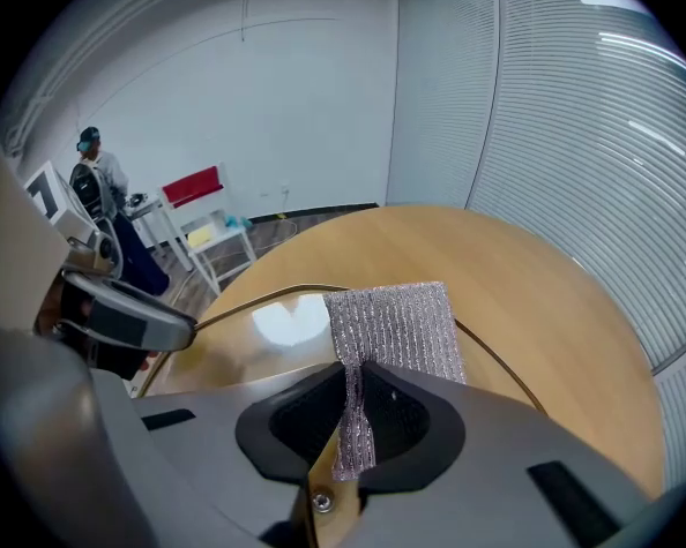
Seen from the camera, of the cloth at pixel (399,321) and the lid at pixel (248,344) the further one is the lid.
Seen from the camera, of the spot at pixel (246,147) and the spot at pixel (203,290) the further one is the spot at pixel (246,147).
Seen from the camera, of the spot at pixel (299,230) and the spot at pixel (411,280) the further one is the spot at pixel (299,230).
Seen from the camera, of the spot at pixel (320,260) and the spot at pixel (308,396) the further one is the spot at pixel (320,260).
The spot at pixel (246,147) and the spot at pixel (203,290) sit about one hundred forty-three centimetres from each other.
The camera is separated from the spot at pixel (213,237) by ninety-six centimetres.
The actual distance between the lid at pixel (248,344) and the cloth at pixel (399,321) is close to sixteen centimetres.
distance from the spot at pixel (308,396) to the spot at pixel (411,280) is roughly twenty-one centimetres
